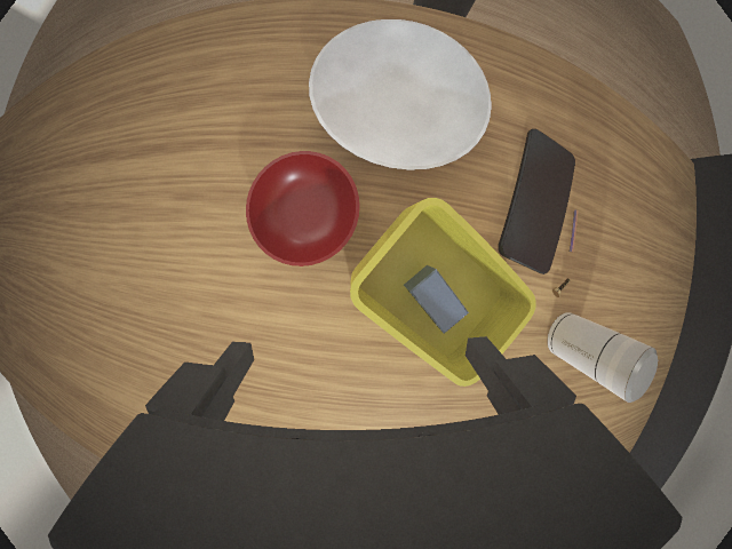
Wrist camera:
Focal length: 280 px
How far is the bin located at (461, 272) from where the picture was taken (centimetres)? 25.2 centimeters
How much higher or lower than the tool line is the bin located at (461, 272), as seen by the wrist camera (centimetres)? 0.7 centimeters up
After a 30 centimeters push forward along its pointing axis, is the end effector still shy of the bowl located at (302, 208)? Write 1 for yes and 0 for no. 0
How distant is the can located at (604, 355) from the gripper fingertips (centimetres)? 22.7 centimeters
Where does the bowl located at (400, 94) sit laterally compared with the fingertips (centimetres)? 4.1 centimeters right
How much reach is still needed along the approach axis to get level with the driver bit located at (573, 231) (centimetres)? 13.0 centimeters
